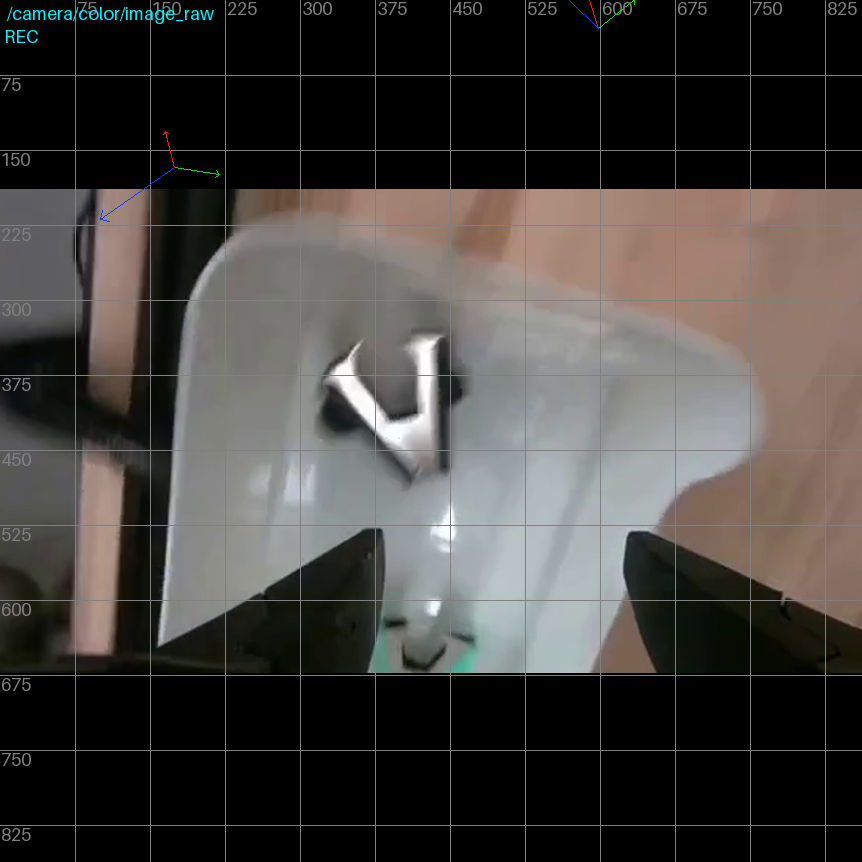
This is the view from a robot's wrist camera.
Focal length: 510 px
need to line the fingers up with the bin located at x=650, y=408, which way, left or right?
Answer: right
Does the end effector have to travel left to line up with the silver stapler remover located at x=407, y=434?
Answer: yes
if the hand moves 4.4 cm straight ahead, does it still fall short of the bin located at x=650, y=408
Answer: yes
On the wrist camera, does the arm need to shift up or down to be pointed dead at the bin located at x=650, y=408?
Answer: up
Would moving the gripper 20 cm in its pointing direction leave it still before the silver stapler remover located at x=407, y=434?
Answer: no
